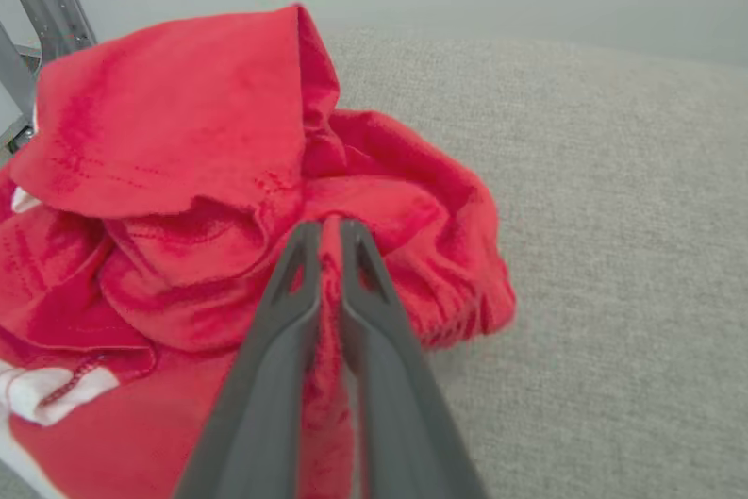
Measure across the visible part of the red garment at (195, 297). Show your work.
Physical size ≈ 15.8 cm
Opposite edges: (41, 495), (344, 109)
Size in pixels = √((344 - 41)² + (495 - 109)²) = 491 px
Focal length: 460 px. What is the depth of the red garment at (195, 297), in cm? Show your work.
Depth = focal length × physical size / size in pixels = 460 × 15.8 / 491 = 14.8 cm
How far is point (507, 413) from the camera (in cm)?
13.6
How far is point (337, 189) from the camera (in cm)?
15.1
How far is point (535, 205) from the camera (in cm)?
18.5
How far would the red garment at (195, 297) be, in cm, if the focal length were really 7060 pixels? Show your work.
Depth = focal length × physical size / size in pixels = 7060 × 15.8 / 491 = 227.2 cm
